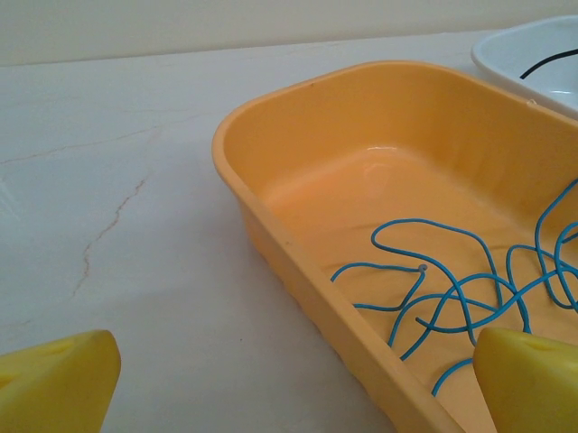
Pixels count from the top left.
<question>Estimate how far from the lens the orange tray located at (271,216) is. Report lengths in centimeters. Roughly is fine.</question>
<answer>13</answer>
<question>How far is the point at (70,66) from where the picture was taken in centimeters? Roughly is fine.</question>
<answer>38</answer>
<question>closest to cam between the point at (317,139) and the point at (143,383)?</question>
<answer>point at (143,383)</answer>
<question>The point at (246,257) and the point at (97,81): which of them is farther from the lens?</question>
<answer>point at (97,81)</answer>
